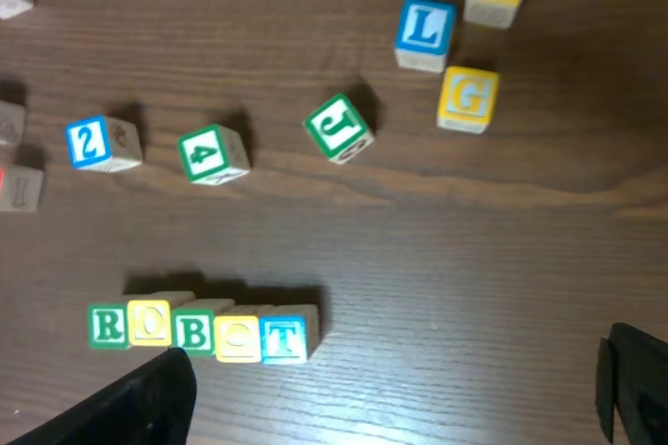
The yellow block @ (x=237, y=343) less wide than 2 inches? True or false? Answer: True.
